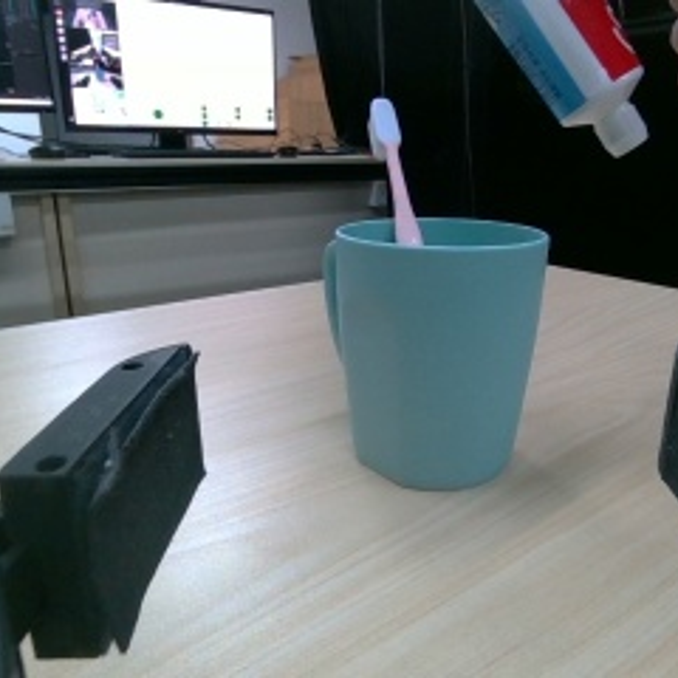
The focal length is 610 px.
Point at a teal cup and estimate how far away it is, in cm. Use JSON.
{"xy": [433, 303], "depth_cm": 21.9}
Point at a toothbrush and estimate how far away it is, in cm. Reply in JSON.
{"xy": [385, 122], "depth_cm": 30.0}
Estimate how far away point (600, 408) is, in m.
0.33
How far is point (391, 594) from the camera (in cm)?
19.2
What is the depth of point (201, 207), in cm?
149.6
